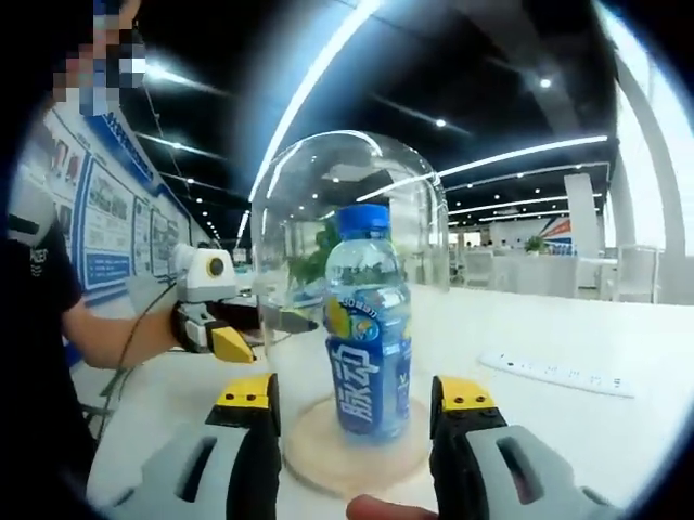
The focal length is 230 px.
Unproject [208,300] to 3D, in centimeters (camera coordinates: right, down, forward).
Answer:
(-17.5, 4.0, 23.0)

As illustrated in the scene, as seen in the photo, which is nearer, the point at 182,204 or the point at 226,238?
the point at 182,204

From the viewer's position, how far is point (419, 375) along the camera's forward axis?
318mm

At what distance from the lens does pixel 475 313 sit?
0.615m

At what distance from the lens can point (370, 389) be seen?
0.154 metres

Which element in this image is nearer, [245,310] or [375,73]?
[245,310]

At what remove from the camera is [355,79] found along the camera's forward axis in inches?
75.95

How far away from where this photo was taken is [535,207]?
12.872ft

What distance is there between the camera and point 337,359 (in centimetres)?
16.1

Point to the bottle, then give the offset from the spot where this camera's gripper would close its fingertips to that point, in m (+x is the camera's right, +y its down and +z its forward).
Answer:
(370,320), offset (-0.002, -0.020, 0.021)

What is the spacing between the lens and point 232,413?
0.196 feet

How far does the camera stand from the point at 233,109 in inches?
81.92

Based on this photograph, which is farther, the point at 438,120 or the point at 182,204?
the point at 182,204

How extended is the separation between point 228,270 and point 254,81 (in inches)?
105.30

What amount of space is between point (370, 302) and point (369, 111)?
10.236 feet

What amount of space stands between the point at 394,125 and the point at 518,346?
325.8 cm

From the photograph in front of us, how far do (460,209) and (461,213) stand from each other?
0.335 feet

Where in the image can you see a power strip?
(553, 373)

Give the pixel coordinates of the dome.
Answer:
[348, 206]

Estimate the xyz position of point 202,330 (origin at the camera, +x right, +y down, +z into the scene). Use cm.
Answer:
(-13.4, 5.6, 16.2)
